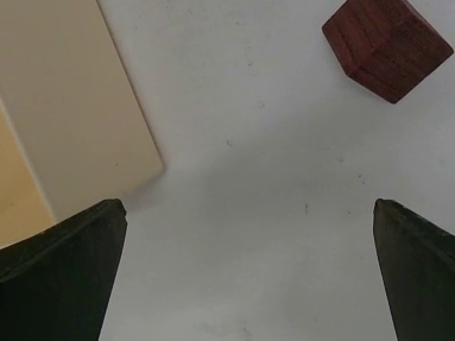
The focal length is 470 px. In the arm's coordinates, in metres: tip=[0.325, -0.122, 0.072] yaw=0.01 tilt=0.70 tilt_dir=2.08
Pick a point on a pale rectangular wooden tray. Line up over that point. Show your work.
Pale rectangular wooden tray: at (0, 69)
Where the gripper would land: (300, 160)
Offset right in the picture ≈ -0.086 m
Offset up in the picture ≈ 0.043 m
Picture right, in the arm's axes = (cos(yaw), sin(yaw)) = (cos(0.01), sin(0.01)) = (1.000, 0.010)
Picture up, in the arm's axes = (-sin(yaw), cos(yaw)) = (-0.010, 1.000)
Move = offset right × picture right + offset up × picture up = -0.086 × (1.000, 0.010) + 0.043 × (-0.010, 1.000) = (-0.086, 0.042) m
Goal = tip + move = (0.325, -0.122) + (-0.086, 0.042) = (0.239, -0.080) m
Length of the move = √((-0.086)² + 0.042²) = 0.096 m
Lined up before the move (within 0.02 m)? 0.096 ≥ 0.02, so no
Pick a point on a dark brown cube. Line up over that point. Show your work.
Dark brown cube: at (387, 37)
Where the gripper would land: (300, 160)
Offset right in the picture ≈ 0.037 m
Offset up in the picture ≈ 0.052 m
Picture right, in the arm's axes = (cos(yaw), sin(yaw)) = (cos(0.01), sin(0.01)) = (1.000, 0.010)
Picture up, in the arm's axes = (-sin(yaw), cos(yaw)) = (-0.010, 1.000)
Move = offset right × picture right + offset up × picture up = 0.037 × (1.000, 0.010) + 0.052 × (-0.010, 1.000) = (0.036, 0.052) m
Goal = tip + move = (0.325, -0.122) + (0.036, 0.052) = (0.361, -0.070) m
Length of the move = √(0.036² + 0.052²) = 0.063 m
Lined up before the move (within 0.02 m)? 0.063 ≥ 0.02, so no
